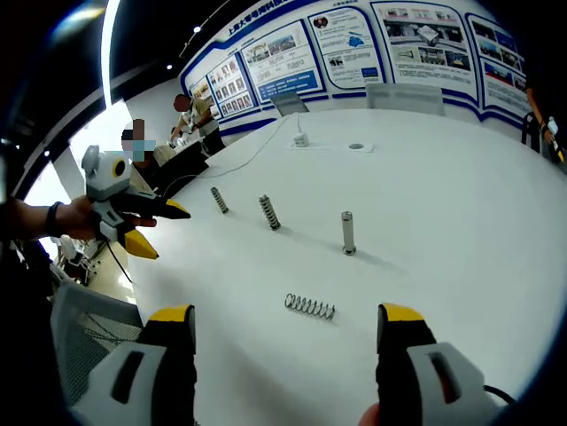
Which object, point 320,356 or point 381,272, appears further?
point 381,272

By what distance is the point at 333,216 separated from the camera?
0.885ft

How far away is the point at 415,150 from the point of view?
0.355m

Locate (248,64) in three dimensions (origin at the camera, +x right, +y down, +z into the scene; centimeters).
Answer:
(-58.9, -235.3, 205.2)

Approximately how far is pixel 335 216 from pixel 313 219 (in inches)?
1.32

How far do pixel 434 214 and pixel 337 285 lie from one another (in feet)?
0.585

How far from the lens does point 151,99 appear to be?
277.7 cm

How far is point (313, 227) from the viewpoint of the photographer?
264mm

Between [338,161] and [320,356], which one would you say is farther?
[338,161]

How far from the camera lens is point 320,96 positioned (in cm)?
193.3

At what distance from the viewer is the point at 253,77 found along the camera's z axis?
7.234 feet

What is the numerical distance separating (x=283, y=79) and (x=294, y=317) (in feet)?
8.882

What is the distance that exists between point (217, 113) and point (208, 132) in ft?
5.324

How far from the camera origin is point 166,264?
0.295 m

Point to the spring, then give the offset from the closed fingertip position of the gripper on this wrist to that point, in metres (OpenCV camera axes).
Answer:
(309, 306), offset (0.018, 0.026, 0.047)

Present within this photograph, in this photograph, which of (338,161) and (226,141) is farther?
(226,141)

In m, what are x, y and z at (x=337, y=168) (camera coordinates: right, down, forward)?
(0.108, -0.109, 0.376)

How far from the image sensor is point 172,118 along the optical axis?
336.3 cm
